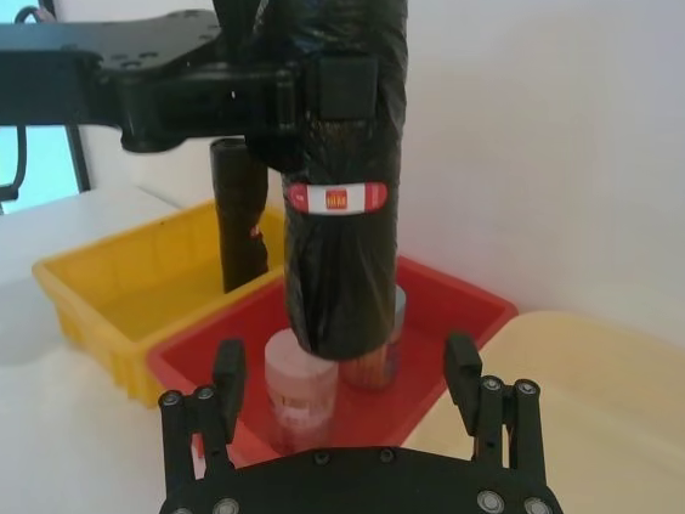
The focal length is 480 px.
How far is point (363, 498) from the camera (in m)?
0.102
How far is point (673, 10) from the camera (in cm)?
28.6
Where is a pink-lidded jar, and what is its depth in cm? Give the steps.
Location: (301, 382)
Edges: (269, 391), (335, 391)
Size in pixels = 335 - 269 = 66 px
Real size ≈ 4.4 cm
Distance = focal length * real size / size in pixels = 480 * 4.4 / 66 = 32.0 cm
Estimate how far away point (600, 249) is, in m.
0.356
